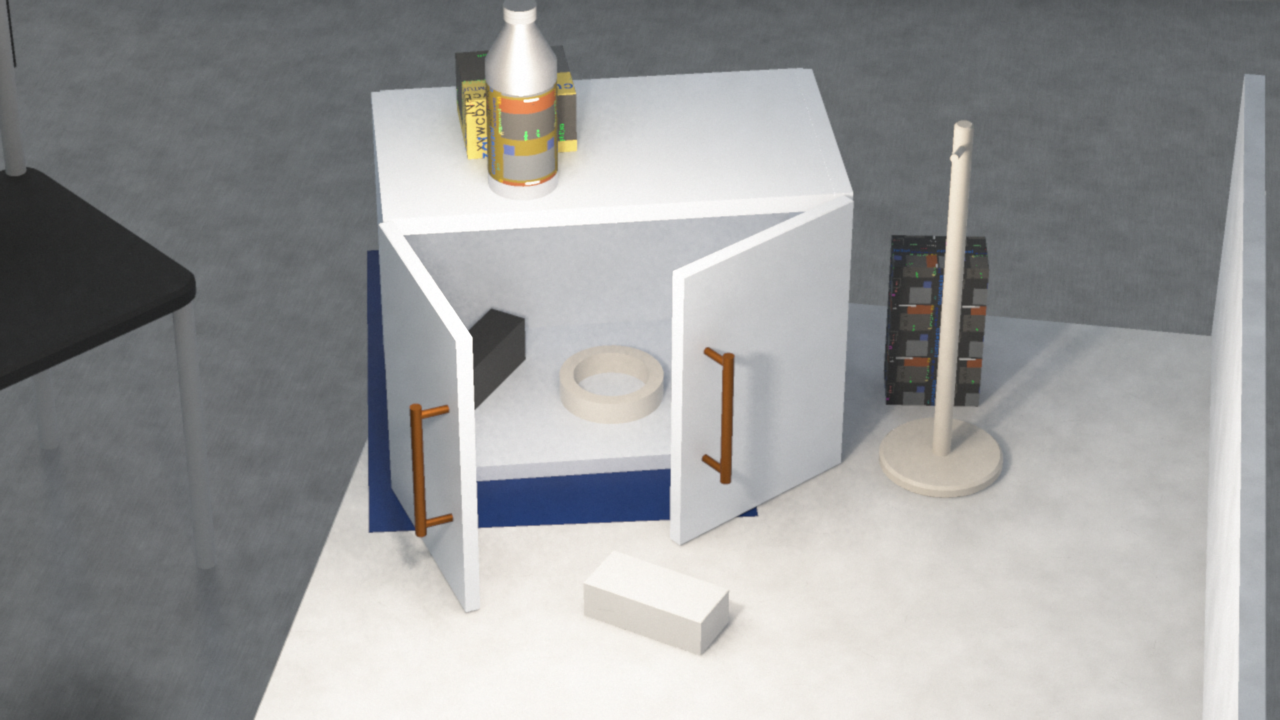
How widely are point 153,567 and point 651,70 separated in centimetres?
157.0

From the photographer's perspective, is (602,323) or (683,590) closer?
(683,590)

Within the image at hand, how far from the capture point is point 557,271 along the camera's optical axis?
10.554 ft

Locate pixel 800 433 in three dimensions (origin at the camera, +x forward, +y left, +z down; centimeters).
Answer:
(301.8, -15.3, 7.0)

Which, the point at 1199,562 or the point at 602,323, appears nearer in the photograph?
the point at 1199,562

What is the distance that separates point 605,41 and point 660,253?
242.8cm

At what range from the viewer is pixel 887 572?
9.658 feet

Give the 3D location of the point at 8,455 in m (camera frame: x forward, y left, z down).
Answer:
(4.562, 0.911, 0.138)

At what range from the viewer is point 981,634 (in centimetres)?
286.9

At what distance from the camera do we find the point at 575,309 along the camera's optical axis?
127.77 inches

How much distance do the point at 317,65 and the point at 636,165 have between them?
2643mm

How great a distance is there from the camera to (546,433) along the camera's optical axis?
3.10 m

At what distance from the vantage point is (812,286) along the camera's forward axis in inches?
115.37

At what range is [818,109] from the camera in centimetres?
305.2

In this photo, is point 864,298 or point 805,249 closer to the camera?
point 805,249

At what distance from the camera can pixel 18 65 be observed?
18.114 ft

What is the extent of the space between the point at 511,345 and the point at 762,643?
474mm
